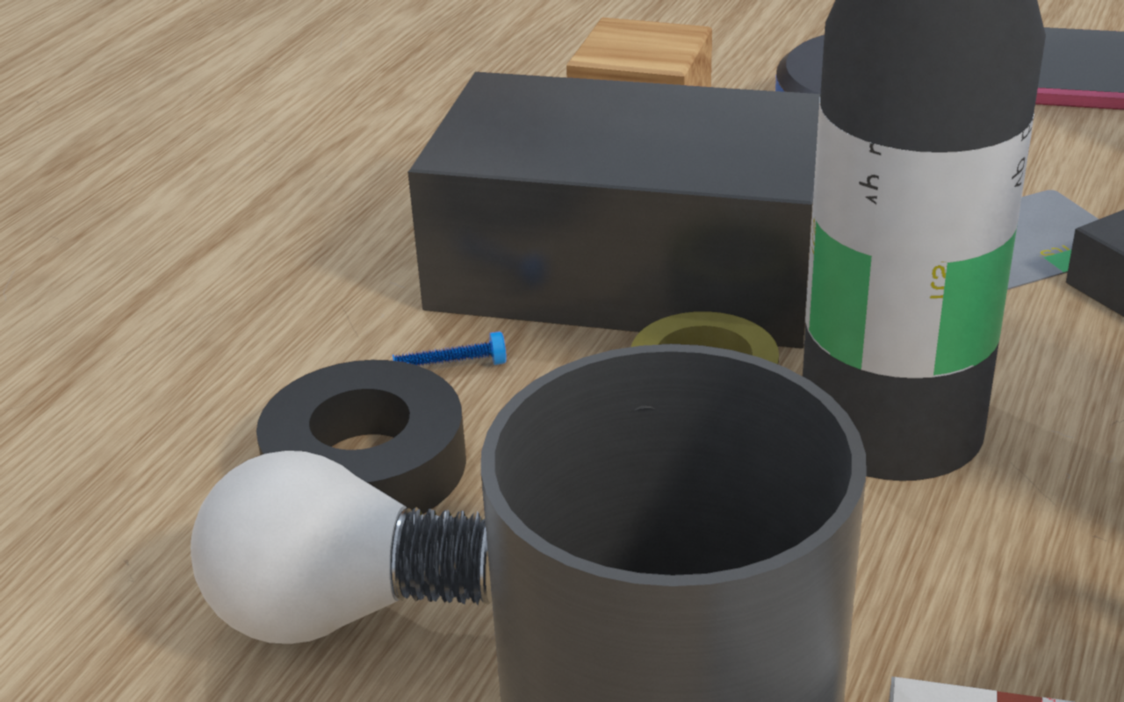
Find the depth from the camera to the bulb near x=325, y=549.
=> Depth: 0.401 metres.
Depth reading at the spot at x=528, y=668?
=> It's 0.331 metres away.
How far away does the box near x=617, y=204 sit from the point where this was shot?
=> 0.522 metres or so.
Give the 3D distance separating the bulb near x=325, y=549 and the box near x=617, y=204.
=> That's roughly 0.179 metres.
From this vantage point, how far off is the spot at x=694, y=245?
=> Depth: 0.524 metres.
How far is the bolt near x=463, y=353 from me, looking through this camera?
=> Approximately 0.533 metres.
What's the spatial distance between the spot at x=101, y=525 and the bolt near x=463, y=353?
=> It comes to 0.135 metres.
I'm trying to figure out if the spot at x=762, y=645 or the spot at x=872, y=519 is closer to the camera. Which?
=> The spot at x=762, y=645 is the nearer one.
